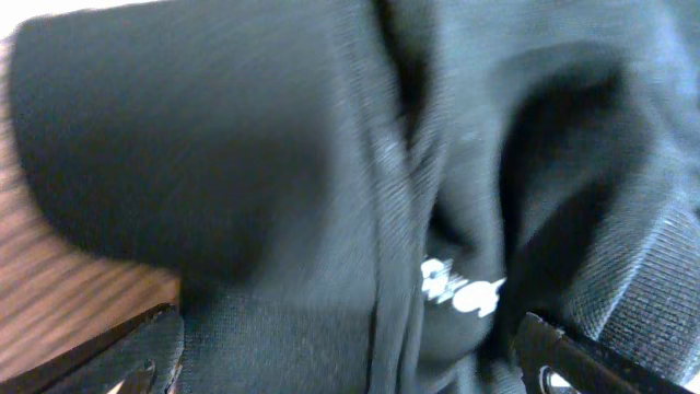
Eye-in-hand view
<question>So how far is pixel (176, 329) from pixel (124, 325)? In cm, please. Answer in JSON.</question>
<answer>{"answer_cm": 1.9}</answer>
<question>Please report the distance between the lens and pixel (124, 325). In cm, please. Answer in JSON.</question>
<answer>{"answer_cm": 7.7}</answer>
<question>What's the camera depth reading for pixel (176, 329)? In cm, please. Answer in JSON.</question>
<answer>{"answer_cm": 9.4}</answer>
